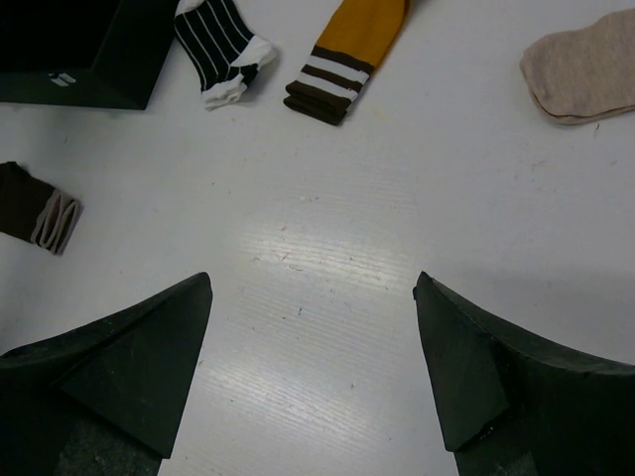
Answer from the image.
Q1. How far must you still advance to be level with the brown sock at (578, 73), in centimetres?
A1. 20.5 cm

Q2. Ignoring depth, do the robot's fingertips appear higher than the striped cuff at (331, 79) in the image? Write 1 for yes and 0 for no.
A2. 0

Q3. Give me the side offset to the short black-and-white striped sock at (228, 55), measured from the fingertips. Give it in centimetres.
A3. Left 11.0 cm

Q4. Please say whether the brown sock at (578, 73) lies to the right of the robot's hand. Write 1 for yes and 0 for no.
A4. 1

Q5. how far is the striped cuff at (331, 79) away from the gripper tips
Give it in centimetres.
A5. 28.9 cm

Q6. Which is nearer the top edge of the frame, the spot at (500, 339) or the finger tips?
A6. The finger tips

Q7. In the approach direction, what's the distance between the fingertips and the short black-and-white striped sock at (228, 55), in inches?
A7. 14.3 in

